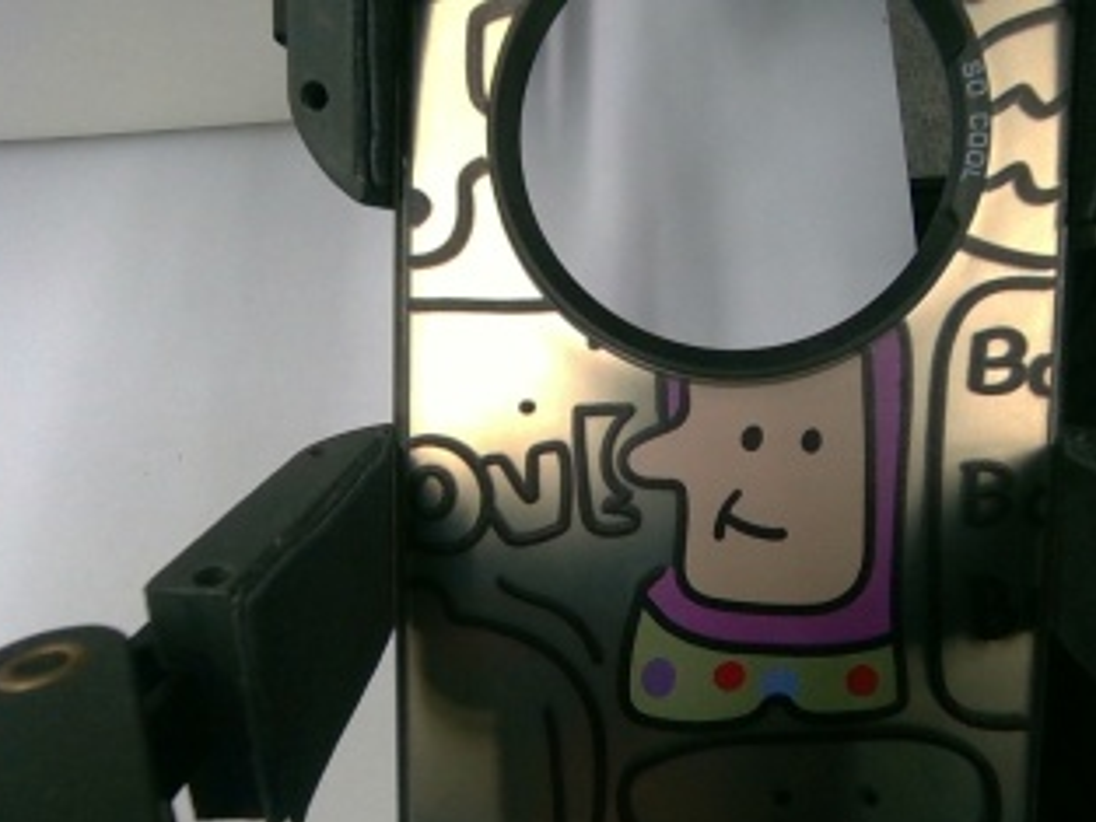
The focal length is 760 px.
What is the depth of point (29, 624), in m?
0.190
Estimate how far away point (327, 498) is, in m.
0.074
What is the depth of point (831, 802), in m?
0.087
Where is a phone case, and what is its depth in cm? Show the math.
Position in the image: (723, 550)
Opposite edges: (400, 419), (1052, 419)
Apparent span = 1052 - 400 = 652 px
Real span ≈ 7.4 cm
Depth = focal length × real span / apparent span = 760 × 7.4 / 652 = 8.6 cm
